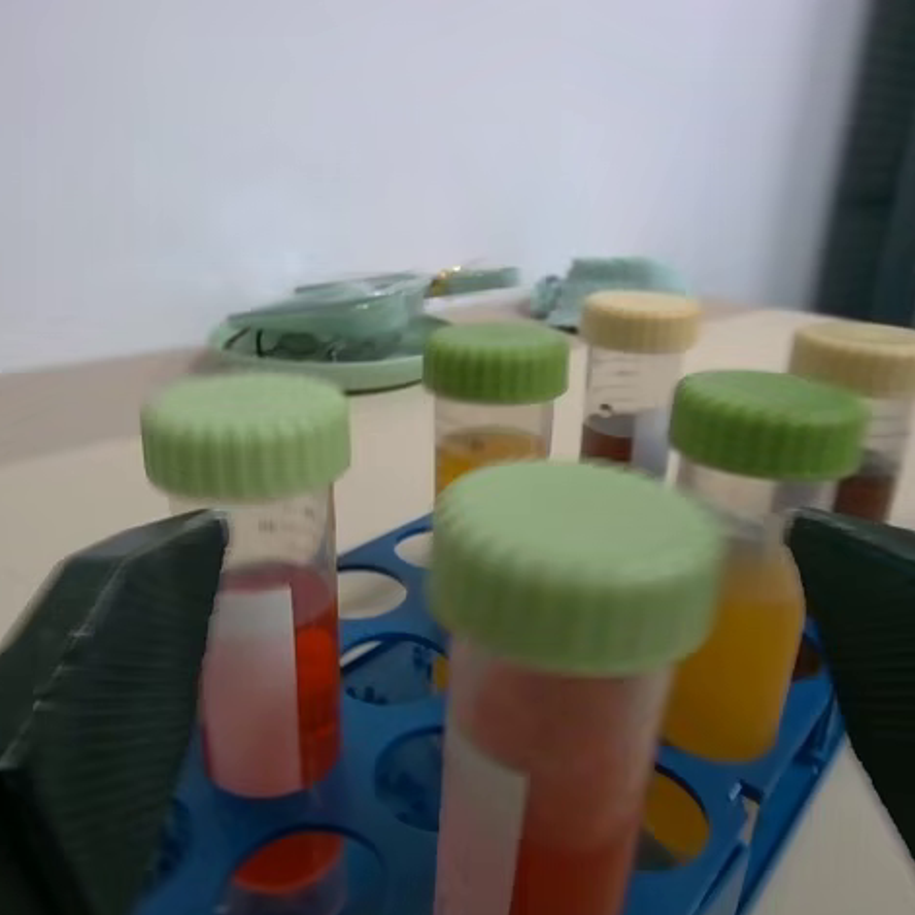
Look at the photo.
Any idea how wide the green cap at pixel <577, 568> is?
3.2 centimeters
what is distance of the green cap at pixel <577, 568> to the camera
8.0 centimeters
